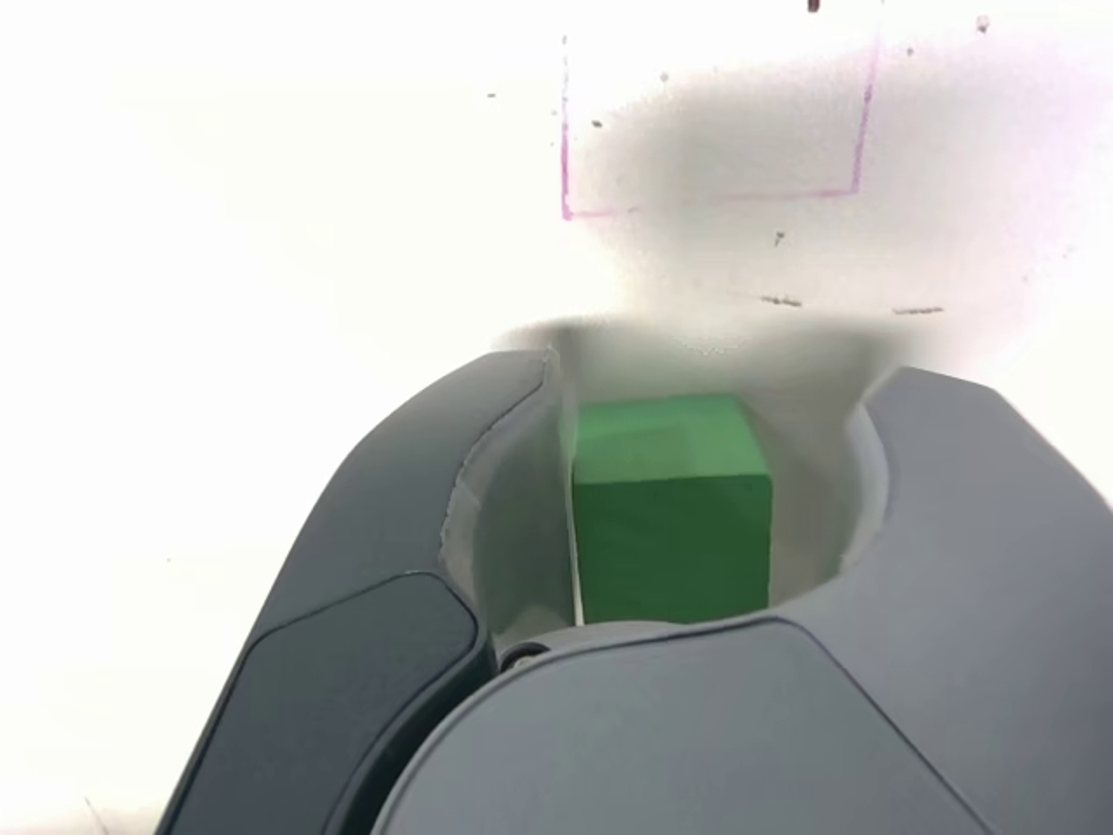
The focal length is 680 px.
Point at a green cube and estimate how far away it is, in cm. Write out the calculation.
Location: (672, 510)
Edges: (574, 508), (771, 508)
Span in pixels = 771 - 574 = 197 px
True span ≈ 3.7 cm
Distance = focal length × true span / span in pixels = 680 × 3.7 / 197 = 12.8 cm
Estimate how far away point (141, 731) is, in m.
0.235
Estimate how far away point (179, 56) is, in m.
0.142
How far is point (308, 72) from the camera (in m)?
0.142
